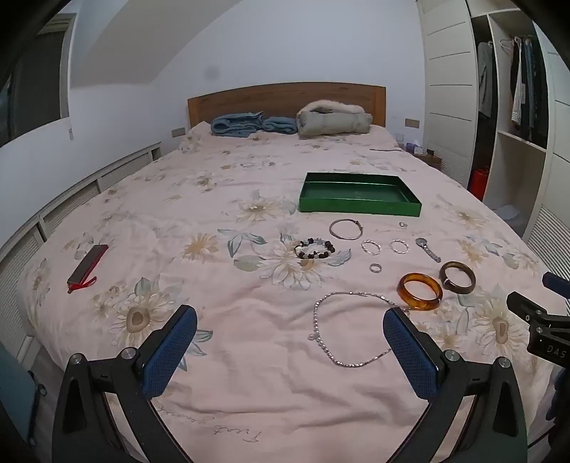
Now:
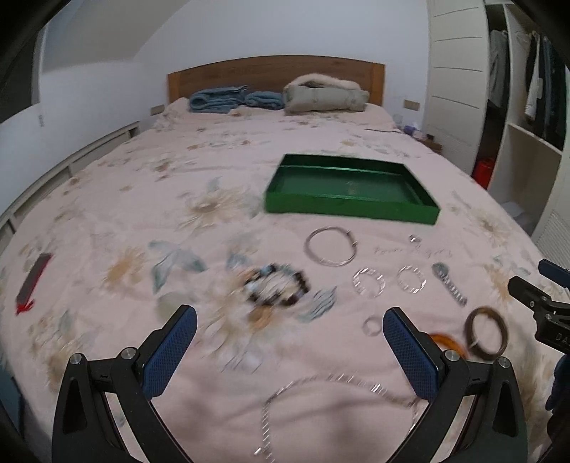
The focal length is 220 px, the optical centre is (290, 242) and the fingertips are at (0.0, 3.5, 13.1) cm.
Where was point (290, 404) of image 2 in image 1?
[329, 306]
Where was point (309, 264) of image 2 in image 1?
[333, 238]
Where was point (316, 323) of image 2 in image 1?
[341, 266]
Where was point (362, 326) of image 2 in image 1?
[369, 268]
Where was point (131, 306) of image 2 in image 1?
[211, 266]
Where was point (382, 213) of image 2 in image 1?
[380, 210]
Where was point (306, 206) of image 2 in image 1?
[327, 207]
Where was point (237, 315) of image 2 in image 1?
[292, 263]
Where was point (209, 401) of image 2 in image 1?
[278, 309]
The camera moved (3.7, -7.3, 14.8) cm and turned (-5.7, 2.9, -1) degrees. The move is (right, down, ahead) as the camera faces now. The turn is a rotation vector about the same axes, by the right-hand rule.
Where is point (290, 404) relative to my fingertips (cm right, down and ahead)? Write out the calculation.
In image 1: (329, 306)
Lens distortion: too large to triangulate
Depth by eye ≈ 14.3 cm
Right of the camera ≈ 0.0 cm
Down from the camera ≈ 13.1 cm
Offset = (right, down, depth) − fingertips = (0.0, 13.1, 14.3) − (0.0, 3.5, 13.1) = (0.0, 9.6, 1.2) cm
If I closed now, would that point be between the fingertips? no
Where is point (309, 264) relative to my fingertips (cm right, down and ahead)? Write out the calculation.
In image 1: (333, 238)
Lens distortion: small
With the camera's turn undone = (333, 238) rotated by (5.7, -2.9, 1) degrees = (322, 217)
Parallax in y = 217 − 264 = -47 px
Pixels from centre = 217 − 242 = -25 px
Depth = (focal length × move down − pixels from centre × move ahead) / parallax = (220 × (-7.3) − (-25) × 14.8) / (-47) = (-1606 − (-370)) / (-47) = -1236 / (-47) = 26.3 cm
Right of the camera = (x − centre x) × depth / focal length = (309 − 290) × 26.3 / 220 = 2.3 cm
Down from the camera = (y − centre y) × depth / focal length = (264 − 242) × 26.3 / 220 = 2.6 cm
Offset = (right, down, depth) − fingertips = (2.3, 2.6, 26.3) − (0.0, 3.5, 13.1) = (2.3, -0.9, 13.2) cm
If I closed now, would that point be between the fingertips? no
